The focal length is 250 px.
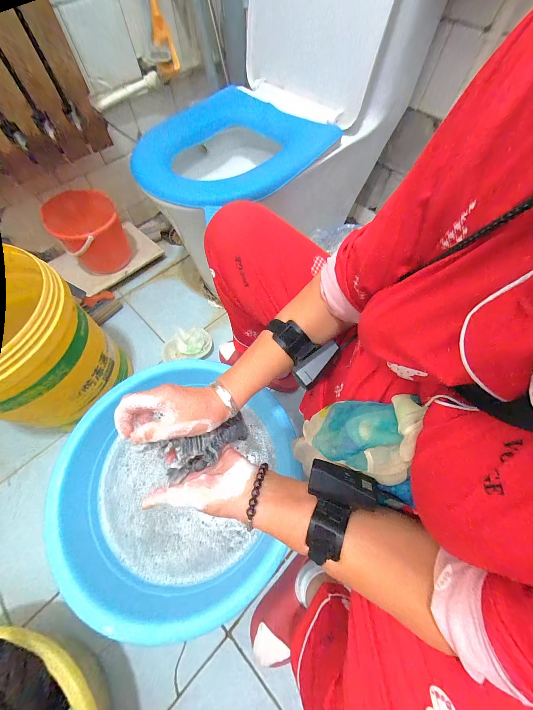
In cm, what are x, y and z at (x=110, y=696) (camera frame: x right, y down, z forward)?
(-28.7, 62.9, 46.8)

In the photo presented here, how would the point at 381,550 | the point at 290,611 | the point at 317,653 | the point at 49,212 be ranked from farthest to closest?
the point at 49,212
the point at 290,611
the point at 317,653
the point at 381,550

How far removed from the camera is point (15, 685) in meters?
0.36

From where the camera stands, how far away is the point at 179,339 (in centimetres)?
75.7

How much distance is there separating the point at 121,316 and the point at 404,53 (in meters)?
0.97

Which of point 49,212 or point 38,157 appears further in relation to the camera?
point 49,212

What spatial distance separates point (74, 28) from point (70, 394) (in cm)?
124.2

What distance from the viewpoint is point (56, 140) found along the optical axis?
2.106ft

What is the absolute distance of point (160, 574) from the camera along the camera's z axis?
0.47m

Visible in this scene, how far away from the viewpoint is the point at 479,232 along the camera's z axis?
0.15 m

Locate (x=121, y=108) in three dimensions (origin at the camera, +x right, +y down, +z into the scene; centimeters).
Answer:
(-44.6, -75.9, 78.2)

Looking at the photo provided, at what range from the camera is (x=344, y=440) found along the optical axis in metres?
0.26

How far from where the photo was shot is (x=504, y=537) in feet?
0.51

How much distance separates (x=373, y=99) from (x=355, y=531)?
81.7 cm

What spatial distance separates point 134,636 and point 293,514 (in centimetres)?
33.3

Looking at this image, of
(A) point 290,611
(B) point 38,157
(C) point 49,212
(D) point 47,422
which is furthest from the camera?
(C) point 49,212

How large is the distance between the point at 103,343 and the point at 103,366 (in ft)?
0.21

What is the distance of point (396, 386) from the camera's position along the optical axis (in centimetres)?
25.5

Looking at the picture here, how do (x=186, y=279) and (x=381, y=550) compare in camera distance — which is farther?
(x=186, y=279)

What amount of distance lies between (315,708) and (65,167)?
1182 mm

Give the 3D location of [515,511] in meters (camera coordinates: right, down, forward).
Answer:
(0.147, 0.092, 0.149)

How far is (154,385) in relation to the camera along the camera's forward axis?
1.852 feet

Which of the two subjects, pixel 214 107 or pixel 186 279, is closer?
pixel 214 107
